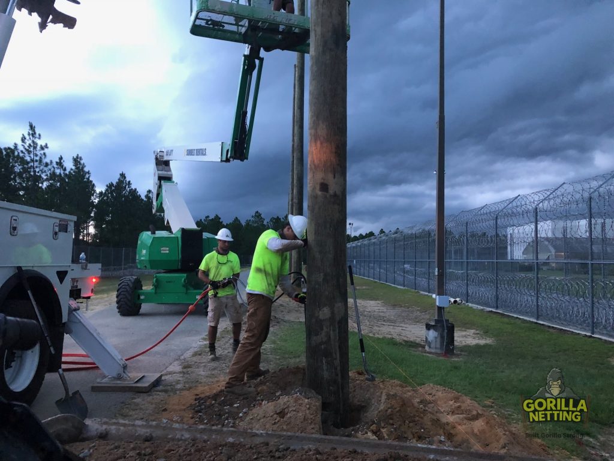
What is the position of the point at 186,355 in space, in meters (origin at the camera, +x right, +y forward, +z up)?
(-2.06, 8.52, -2.13)

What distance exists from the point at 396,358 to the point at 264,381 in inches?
120

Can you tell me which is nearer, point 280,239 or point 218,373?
point 280,239

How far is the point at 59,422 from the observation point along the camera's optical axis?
2.69 meters

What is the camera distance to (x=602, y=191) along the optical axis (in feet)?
33.2

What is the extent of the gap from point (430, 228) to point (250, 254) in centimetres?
5007

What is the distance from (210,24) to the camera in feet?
30.6

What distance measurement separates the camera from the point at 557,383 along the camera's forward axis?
4945mm

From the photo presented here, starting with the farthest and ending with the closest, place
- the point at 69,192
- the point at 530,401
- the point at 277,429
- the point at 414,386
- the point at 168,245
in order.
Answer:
the point at 69,192 → the point at 168,245 → the point at 414,386 → the point at 530,401 → the point at 277,429

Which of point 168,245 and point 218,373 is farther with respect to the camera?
point 168,245

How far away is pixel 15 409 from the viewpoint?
1.76 metres

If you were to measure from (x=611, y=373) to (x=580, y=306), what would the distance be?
407cm

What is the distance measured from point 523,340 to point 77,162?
43.2 meters

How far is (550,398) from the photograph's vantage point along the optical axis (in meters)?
5.02

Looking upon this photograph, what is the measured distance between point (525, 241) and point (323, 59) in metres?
10.7

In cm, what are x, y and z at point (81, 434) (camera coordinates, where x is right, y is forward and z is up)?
(-127, 280, -114)

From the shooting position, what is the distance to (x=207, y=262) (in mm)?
8602

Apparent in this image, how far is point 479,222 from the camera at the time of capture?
627 inches

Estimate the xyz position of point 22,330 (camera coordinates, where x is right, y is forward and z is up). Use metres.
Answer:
(-1.06, 1.86, -0.37)

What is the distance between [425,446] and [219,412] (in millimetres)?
2641

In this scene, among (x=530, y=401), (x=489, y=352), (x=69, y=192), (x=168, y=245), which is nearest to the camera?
(x=530, y=401)

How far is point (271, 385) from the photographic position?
5191 mm
